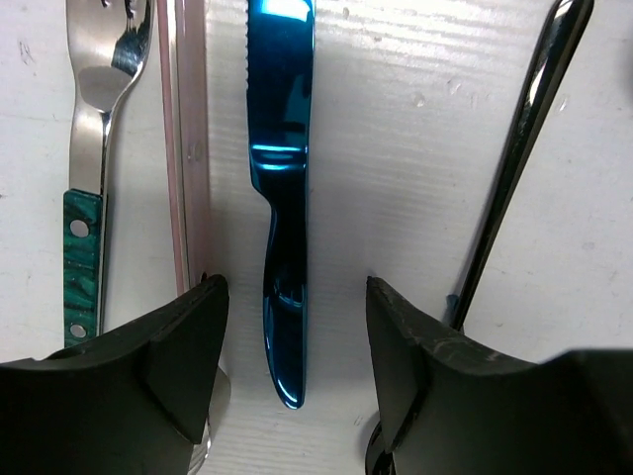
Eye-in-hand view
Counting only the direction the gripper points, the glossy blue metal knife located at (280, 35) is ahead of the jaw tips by 0.035 metres.
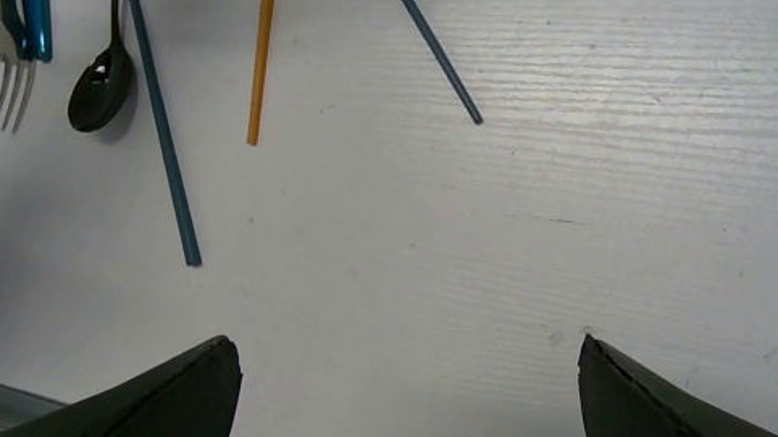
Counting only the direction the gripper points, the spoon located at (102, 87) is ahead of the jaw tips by 0.230 metres.
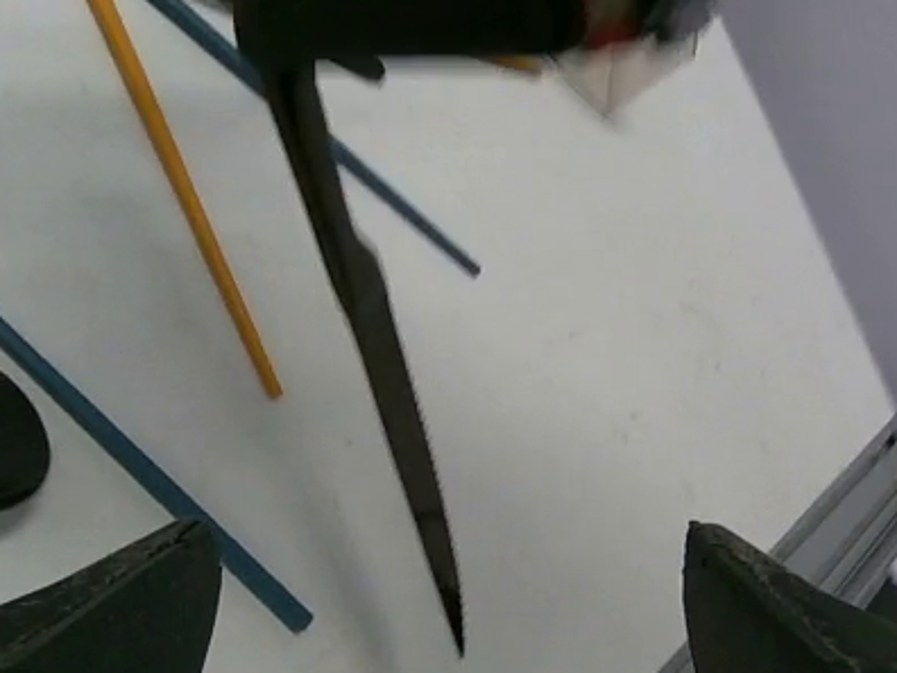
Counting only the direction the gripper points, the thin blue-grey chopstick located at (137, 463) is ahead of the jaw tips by 0.078 metres.
